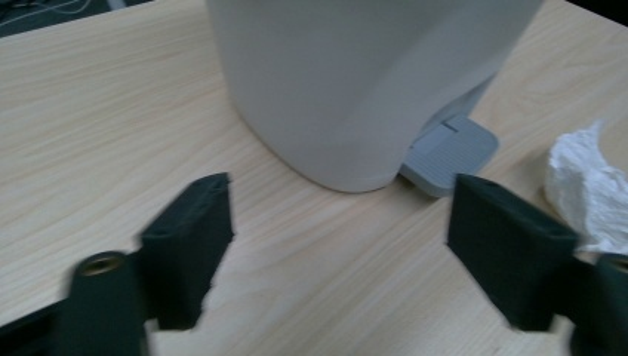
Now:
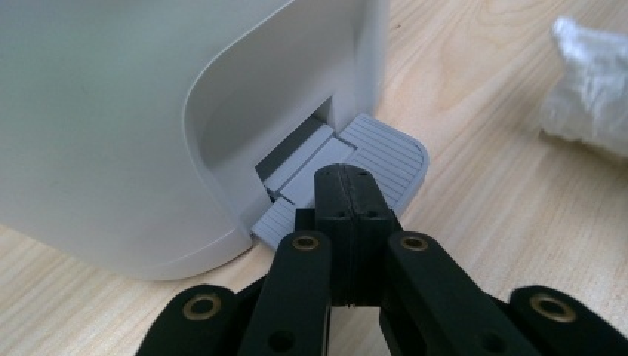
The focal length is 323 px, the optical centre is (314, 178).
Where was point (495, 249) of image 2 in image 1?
hidden
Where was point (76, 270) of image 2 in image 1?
[273, 170]
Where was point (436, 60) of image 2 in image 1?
[487, 110]
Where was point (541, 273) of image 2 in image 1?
hidden
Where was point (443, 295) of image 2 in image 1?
on the gripper
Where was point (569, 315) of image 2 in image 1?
on the gripper
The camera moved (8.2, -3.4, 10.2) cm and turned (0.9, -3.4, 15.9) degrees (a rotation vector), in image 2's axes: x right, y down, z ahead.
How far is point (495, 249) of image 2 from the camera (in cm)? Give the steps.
Match in image 1: hidden, so can't triangulate
Depth ≈ 10.9 cm
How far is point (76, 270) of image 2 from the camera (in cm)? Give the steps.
Match in image 1: (273, 170)
Lens distortion: small
Without the rotation = (273, 170) rotated by (-0.9, 3.4, -15.9) degrees = (292, 184)
Parallax in x = 292 − 76 = 216 px
Pixels from centre = 292 − 314 = -22 px
Depth = (focal length × move right − pixels from centre × move ahead) / parallax = (323 × 8.2 − (-22) × 10.2) / 216 = (2648.6 − (-224.4)) / 216 = 2873 / 216 = 13.3 cm
